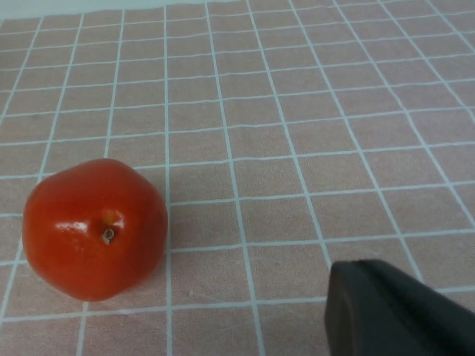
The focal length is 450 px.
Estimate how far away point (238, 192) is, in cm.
31.8
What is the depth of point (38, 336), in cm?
25.6
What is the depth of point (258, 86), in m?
0.405
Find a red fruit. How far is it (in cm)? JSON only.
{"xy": [95, 213], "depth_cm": 22.4}
